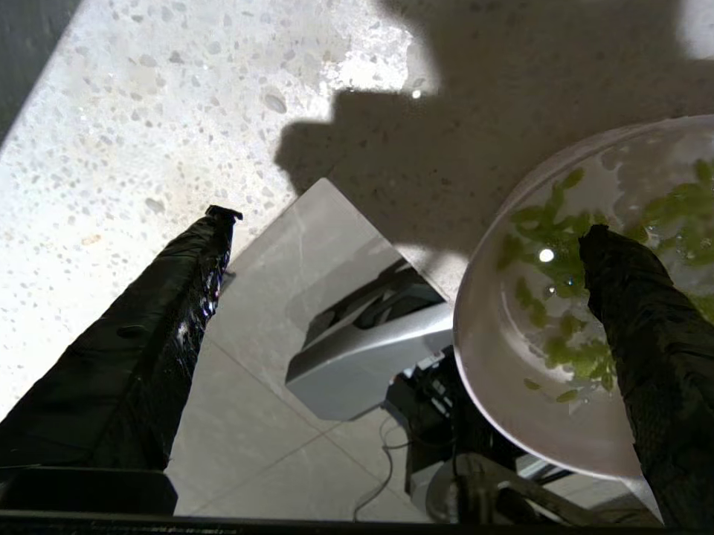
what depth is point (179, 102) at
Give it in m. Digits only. 0.177
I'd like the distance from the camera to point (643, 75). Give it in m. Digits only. 0.149
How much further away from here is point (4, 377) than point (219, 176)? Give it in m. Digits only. 0.077
